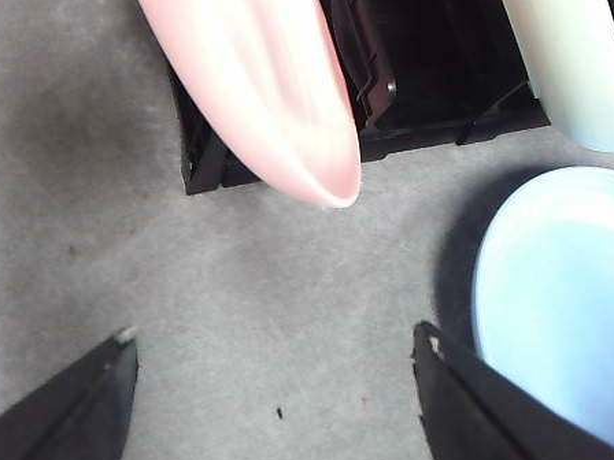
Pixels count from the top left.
Q: Estimate the distance between the fingertips and the blue plate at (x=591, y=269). Give it in cm.
A: 29.9
Q: Going 55 centimeters along the direction the fingers point: short of the rack at (x=418, y=22) still? Reply YES or NO.
A: NO.
Q: how much left or right till im lined up with the rack at (x=418, y=22)
Give it in cm.
A: right by 8.3
